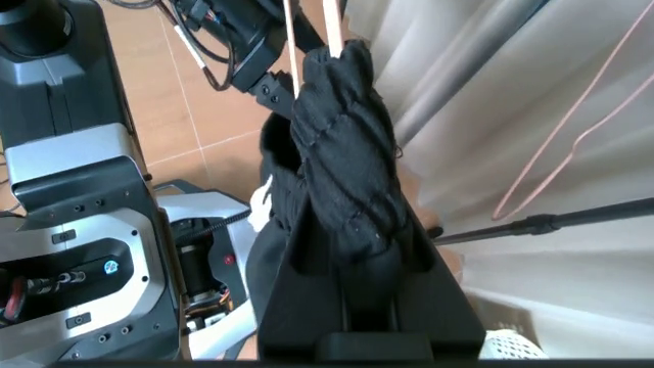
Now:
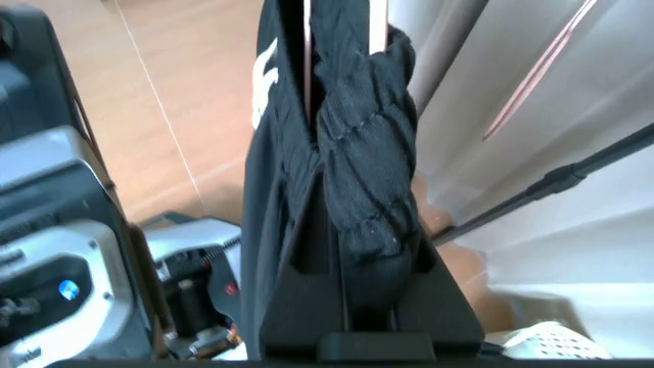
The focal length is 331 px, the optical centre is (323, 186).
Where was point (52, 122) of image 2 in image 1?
[102, 113]
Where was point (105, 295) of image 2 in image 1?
[143, 279]
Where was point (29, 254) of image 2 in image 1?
[79, 234]
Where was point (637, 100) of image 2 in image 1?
[620, 164]
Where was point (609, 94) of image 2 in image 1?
[599, 152]
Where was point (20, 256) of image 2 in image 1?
[73, 235]
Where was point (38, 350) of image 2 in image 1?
[88, 316]
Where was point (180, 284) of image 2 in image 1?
[183, 249]
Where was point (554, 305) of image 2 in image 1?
[516, 313]
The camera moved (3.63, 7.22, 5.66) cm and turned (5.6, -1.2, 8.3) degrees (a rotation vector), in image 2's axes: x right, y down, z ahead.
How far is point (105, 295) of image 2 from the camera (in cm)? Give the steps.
In image 1: (143, 279)
Lens distortion: small
With the camera's turn undone = (143, 279) rotated by (-5.6, 1.2, -8.3) degrees = (163, 339)
Disparity in x = 163 - 105 = 58 px
Pixels from centre = 163 - 323 = -160 px
Depth = (focal length * move right - pixels from centre * move ahead) / disparity = (331 * 3.63 - (-160) * 5.66) / 58 = (1201.53 - (-905.6)) / 58 = 2107.13 / 58 = 36.3 cm
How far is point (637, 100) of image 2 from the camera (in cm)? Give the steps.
In image 1: (620, 164)
Lens distortion: too large to triangulate
Estimated depth ≈ 48.7 cm
